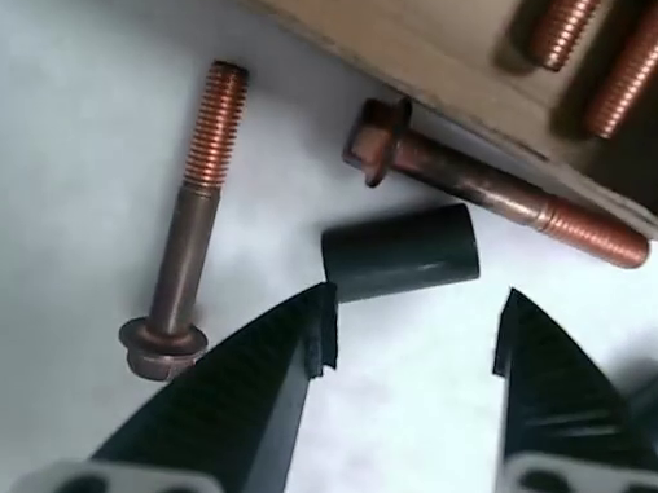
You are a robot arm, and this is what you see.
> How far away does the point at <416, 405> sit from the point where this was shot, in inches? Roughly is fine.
roughly 6 inches
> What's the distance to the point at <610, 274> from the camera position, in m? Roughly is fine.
roughly 0.14 metres
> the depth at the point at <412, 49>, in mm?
roughly 130 millimetres
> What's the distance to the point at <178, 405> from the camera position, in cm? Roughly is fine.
roughly 10 centimetres
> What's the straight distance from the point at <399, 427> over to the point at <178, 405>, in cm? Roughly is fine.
roughly 8 centimetres
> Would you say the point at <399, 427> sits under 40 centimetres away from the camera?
yes
